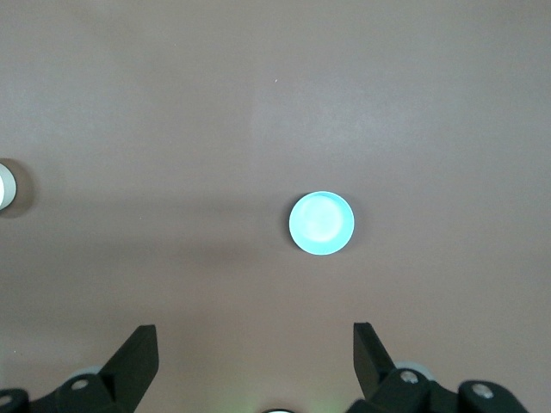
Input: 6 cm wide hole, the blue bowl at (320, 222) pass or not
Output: no
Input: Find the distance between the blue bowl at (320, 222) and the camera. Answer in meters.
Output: 0.651 m
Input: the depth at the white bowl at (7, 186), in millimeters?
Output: 616 mm
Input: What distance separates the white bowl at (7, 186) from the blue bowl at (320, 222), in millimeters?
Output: 594 mm
